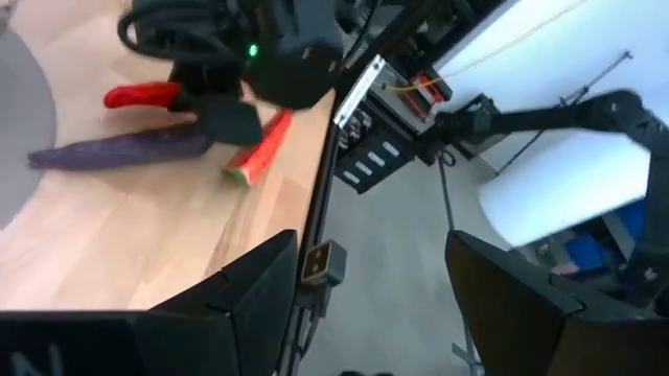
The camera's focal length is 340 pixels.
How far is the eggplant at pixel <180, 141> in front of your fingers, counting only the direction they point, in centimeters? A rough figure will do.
That'd be 25 cm.
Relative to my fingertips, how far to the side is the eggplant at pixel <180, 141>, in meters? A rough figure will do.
About 0.17 m to the left.
